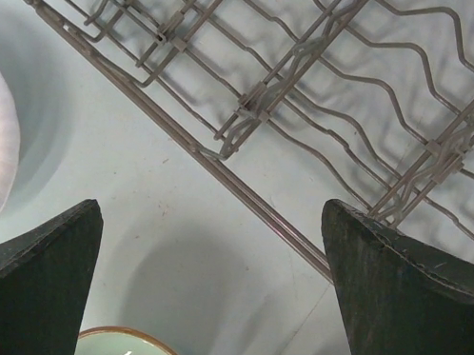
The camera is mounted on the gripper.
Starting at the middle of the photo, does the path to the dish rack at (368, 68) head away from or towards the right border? Towards.
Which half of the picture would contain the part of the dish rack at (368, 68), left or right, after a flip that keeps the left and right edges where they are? Right.
